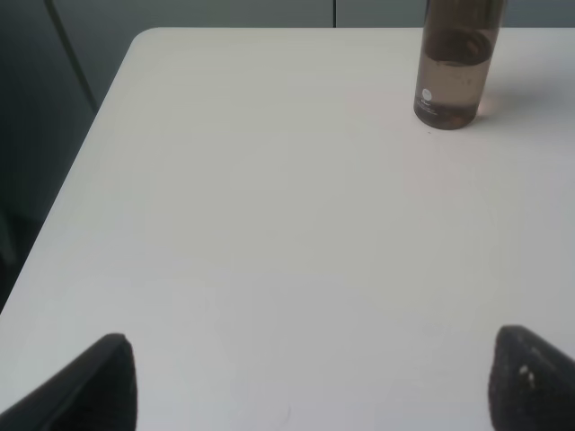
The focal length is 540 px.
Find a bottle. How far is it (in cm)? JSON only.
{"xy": [462, 27], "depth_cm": 45.0}
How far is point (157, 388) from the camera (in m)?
0.38
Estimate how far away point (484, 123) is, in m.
0.55
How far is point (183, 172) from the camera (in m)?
0.53
